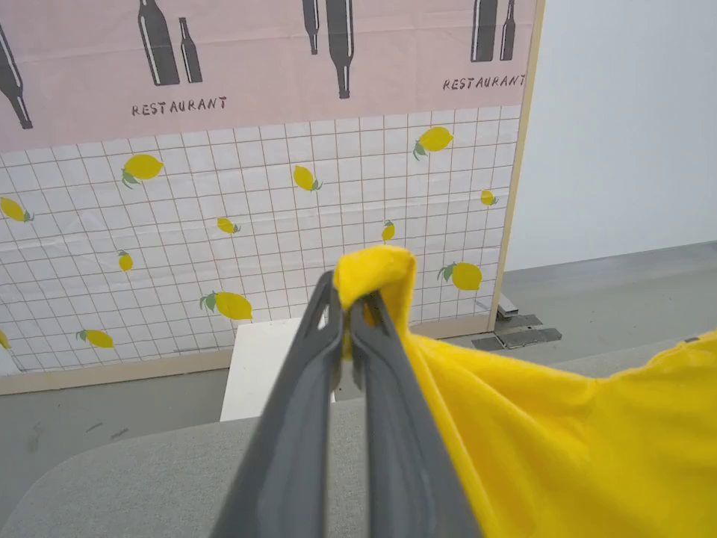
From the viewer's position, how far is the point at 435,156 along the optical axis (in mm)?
777

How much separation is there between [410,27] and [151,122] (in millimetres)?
506

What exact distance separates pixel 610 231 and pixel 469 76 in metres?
0.82

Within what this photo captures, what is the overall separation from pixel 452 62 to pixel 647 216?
3.088 feet

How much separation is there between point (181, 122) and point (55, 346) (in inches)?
25.65

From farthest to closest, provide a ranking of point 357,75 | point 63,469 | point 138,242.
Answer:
point 138,242
point 357,75
point 63,469

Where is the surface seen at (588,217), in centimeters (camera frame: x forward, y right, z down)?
(116.0, 71.2, -16.0)

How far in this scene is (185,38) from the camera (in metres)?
0.58

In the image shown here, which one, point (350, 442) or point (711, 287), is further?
point (711, 287)

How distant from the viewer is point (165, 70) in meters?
0.60

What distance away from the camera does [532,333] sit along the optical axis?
1.05 m

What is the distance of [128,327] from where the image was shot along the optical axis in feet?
2.77

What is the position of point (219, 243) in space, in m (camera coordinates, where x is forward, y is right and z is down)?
(0.779, -0.307, -0.057)

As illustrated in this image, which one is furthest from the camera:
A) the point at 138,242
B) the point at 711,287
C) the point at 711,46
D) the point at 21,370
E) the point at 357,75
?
the point at 711,287

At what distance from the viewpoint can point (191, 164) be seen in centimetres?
68.5

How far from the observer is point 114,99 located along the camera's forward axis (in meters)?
0.60

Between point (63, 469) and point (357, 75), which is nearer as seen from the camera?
point (63, 469)

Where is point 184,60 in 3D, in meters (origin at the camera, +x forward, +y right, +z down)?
(0.596, -0.303, -0.366)

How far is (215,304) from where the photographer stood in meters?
0.85

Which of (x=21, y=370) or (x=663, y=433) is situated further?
(x=21, y=370)

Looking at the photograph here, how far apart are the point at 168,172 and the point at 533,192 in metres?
0.97

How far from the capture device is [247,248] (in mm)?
798

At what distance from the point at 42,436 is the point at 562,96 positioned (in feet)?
5.07
